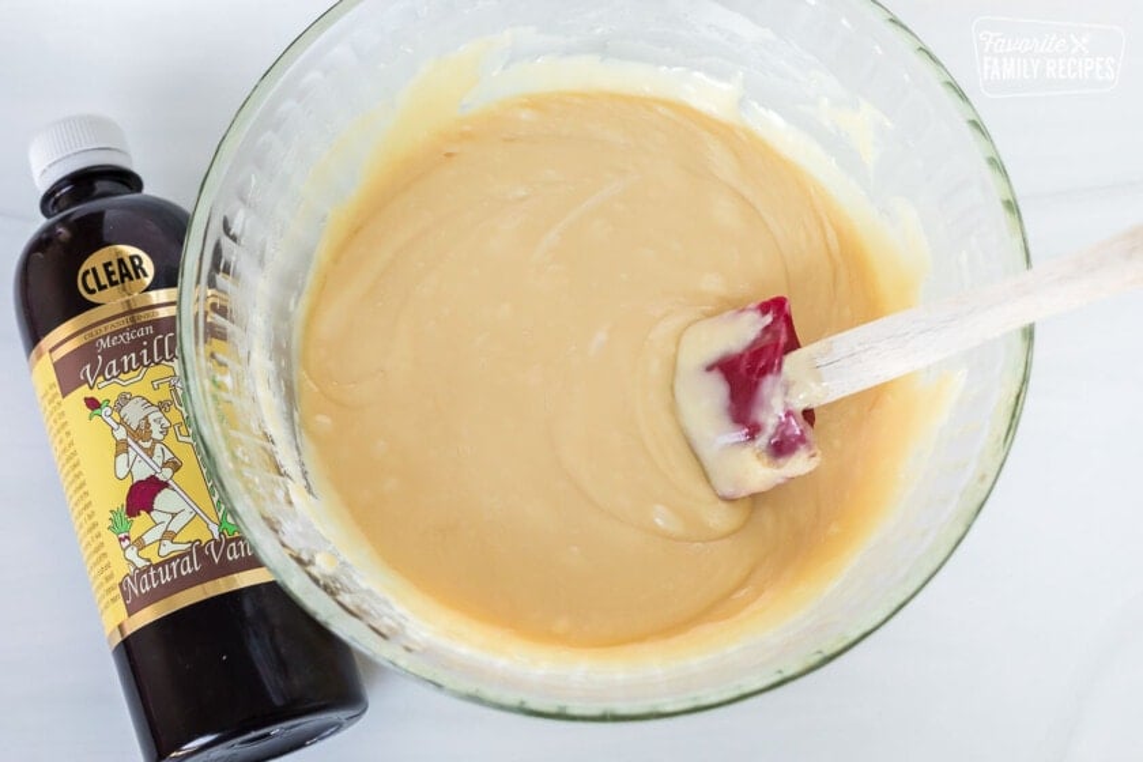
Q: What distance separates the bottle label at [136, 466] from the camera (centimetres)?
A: Its depth is about 45.0 cm.
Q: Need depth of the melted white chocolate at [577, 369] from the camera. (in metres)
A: About 0.454 m.
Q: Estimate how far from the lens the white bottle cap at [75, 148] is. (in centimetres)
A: Somewhere near 45.9 cm.
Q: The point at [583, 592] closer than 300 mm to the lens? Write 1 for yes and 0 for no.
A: 0
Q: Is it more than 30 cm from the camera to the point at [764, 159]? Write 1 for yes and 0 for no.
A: 1
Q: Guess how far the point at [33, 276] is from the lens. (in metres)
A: It's 0.455 m away.
